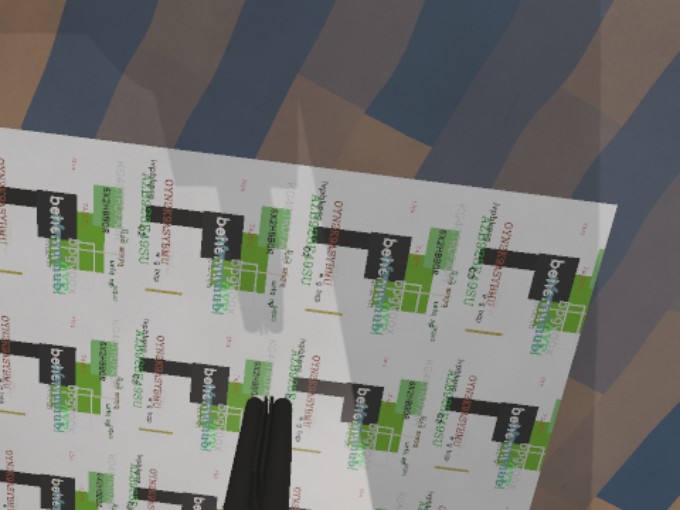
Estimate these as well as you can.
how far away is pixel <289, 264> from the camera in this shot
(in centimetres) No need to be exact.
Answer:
About 17 cm.
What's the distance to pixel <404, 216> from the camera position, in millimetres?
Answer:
Roughly 168 mm from the viewpoint.
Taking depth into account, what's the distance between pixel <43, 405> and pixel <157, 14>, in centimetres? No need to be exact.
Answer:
About 14 cm apart.
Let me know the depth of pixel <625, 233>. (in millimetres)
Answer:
Close to 173 mm.
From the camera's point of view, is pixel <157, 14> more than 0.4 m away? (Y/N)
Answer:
N
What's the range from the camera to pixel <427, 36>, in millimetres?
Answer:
Pixel <427, 36> sits about 154 mm away.
